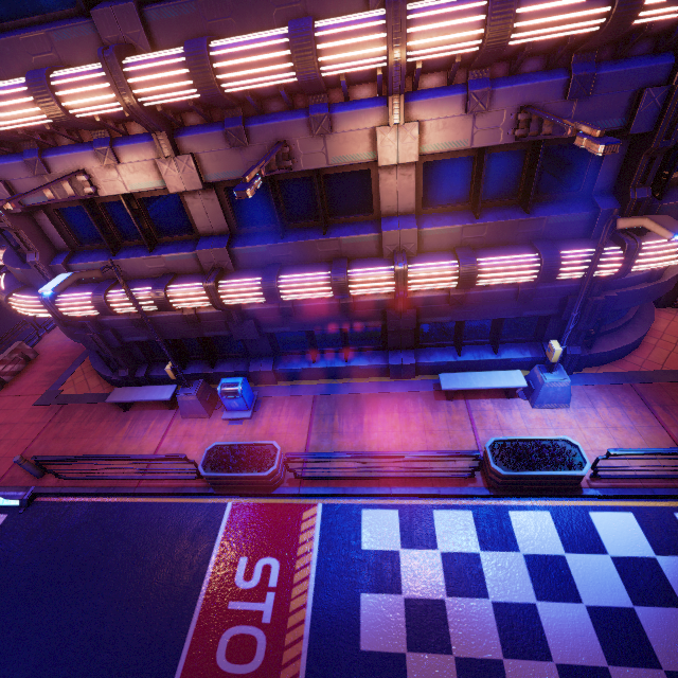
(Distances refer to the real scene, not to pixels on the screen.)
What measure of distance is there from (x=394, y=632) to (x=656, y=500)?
6955 mm

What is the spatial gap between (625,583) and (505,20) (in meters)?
10.8

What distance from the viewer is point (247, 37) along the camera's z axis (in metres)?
5.75

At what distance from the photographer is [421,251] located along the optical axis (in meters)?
8.88

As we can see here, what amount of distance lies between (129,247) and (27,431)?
8468 millimetres

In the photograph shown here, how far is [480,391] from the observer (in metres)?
11.1

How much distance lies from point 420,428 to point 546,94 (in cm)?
848

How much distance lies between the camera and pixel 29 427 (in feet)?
41.2

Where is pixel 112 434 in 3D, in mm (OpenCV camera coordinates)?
(-7845, 3325, 11758)

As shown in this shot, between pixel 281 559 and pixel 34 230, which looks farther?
pixel 34 230

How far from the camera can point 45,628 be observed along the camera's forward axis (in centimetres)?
787

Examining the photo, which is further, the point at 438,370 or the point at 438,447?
the point at 438,370

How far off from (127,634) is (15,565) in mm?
4213

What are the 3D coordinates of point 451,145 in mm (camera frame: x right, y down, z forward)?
(2413, -4135, 7250)

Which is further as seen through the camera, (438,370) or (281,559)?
(438,370)

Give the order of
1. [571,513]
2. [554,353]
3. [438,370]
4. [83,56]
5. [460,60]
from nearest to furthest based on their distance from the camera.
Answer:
[460,60] → [83,56] → [571,513] → [554,353] → [438,370]

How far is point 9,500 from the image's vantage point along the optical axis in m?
10.4

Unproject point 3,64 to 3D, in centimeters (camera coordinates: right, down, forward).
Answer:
(-676, -554, 684)

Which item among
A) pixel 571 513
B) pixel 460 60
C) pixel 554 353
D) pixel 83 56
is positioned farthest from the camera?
pixel 554 353

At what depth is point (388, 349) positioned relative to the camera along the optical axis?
1176cm

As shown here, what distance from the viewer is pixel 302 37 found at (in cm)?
557

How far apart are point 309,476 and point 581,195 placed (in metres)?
10.0

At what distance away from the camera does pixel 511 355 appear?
1114cm
